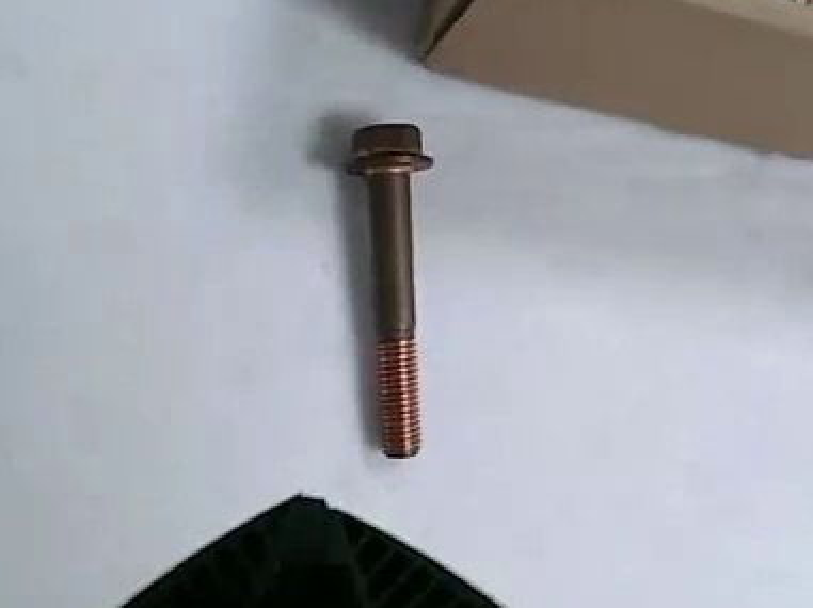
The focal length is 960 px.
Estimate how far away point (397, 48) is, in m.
0.24
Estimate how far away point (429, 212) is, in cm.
23.8
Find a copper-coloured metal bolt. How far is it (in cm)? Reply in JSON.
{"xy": [391, 286], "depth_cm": 22.6}
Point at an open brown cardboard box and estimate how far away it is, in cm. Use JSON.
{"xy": [718, 58], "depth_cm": 20.1}
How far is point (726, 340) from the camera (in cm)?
25.0
